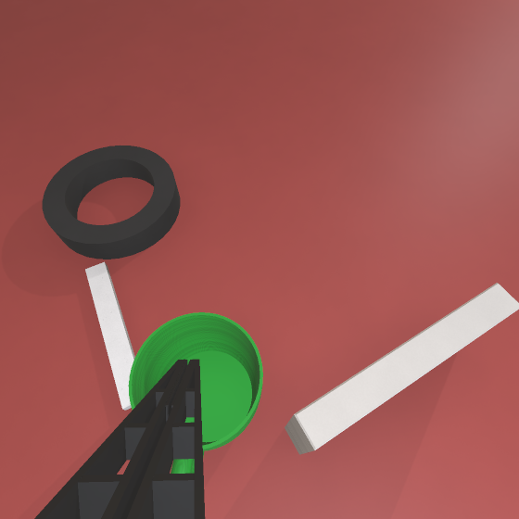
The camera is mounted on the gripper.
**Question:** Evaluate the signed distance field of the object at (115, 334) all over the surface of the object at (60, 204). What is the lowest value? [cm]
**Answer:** 0.6 cm

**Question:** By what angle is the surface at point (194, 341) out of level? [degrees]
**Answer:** 83°

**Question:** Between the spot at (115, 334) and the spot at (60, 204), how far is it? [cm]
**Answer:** 12.6 cm

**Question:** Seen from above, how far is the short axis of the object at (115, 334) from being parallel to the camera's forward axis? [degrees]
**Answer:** 64°

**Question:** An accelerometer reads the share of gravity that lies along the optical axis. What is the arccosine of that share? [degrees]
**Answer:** 31°

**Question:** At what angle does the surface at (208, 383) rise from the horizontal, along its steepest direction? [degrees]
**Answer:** 0°

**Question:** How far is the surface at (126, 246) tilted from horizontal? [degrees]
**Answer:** 90°

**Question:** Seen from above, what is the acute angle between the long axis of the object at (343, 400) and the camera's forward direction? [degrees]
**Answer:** 59°

